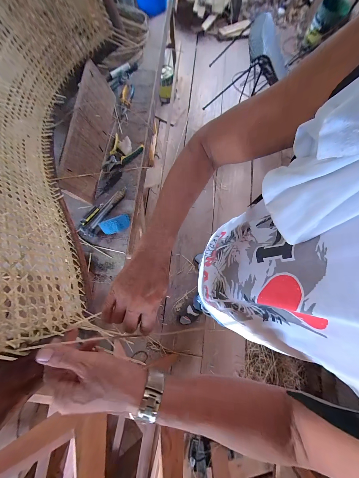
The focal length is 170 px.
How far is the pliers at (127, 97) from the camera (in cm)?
77.5
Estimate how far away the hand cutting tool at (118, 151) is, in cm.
71.0
